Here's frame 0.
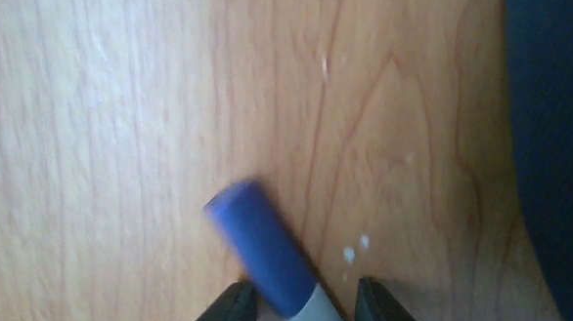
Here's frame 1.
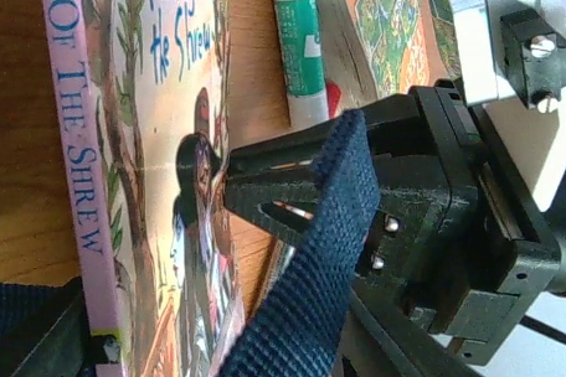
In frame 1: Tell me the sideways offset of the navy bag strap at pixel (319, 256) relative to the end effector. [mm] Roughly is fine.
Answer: right 17
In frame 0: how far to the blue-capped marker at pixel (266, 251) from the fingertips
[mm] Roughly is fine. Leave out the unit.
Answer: 21
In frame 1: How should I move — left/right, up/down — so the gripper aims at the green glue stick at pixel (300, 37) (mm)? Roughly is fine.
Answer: right 38, up 16
